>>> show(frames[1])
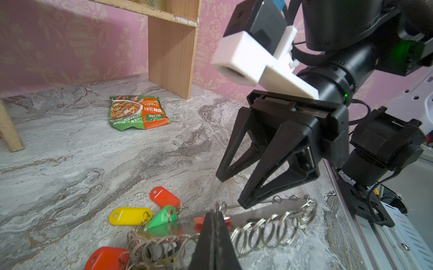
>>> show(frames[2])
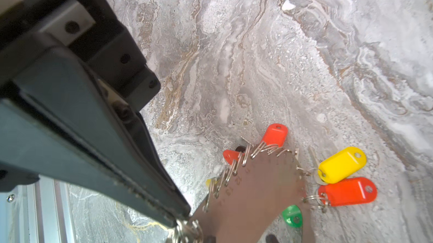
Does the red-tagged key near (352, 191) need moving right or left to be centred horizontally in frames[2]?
left
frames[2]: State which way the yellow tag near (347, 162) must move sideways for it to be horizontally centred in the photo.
left
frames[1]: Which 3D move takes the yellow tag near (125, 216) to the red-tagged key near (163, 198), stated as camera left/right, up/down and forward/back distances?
right by 37 mm, up by 9 mm, forward by 28 mm
